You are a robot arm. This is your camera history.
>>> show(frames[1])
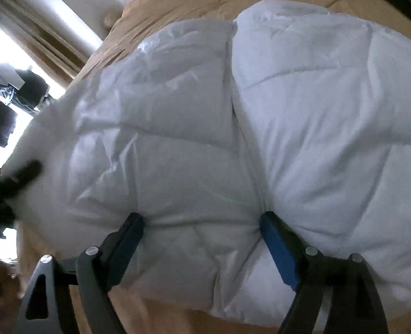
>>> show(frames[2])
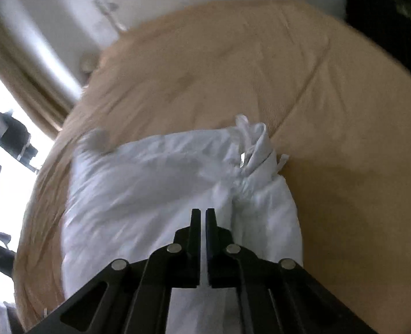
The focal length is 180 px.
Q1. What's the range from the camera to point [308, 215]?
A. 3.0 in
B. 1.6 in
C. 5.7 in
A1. C

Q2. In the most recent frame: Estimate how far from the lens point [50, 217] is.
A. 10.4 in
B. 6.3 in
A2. A

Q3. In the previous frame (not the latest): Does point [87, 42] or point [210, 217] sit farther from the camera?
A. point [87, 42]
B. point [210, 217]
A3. A

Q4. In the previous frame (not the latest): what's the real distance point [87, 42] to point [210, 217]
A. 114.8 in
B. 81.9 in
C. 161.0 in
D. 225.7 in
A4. B

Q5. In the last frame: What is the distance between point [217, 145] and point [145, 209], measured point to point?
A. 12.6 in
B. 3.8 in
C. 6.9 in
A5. B

